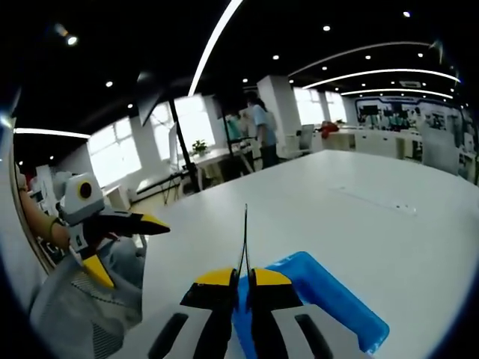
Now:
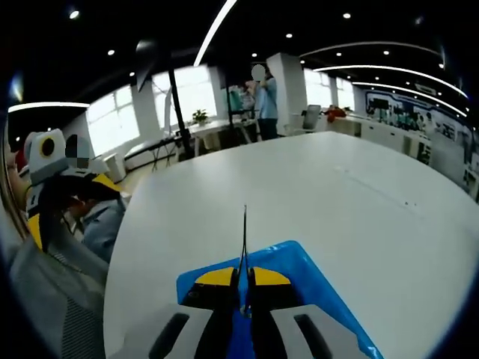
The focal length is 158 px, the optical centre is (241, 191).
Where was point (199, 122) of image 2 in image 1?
[199, 152]
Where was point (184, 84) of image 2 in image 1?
[181, 114]
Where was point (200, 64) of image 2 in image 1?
[195, 94]
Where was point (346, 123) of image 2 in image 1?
[340, 137]
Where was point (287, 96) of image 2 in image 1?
[280, 118]
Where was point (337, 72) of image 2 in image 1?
[325, 86]
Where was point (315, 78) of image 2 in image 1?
[305, 95]
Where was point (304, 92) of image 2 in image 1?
[297, 111]
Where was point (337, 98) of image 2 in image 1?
[328, 112]
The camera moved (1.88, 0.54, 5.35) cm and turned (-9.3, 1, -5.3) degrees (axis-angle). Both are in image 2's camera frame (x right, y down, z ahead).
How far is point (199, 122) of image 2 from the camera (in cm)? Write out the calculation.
Match in image 1: (199, 152)
Lens distortion: too large to triangulate
Estimated depth: about 257.6 cm
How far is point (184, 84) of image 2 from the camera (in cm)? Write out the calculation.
Match in image 1: (181, 114)
Lens distortion: too large to triangulate
Estimated depth: about 302.3 cm
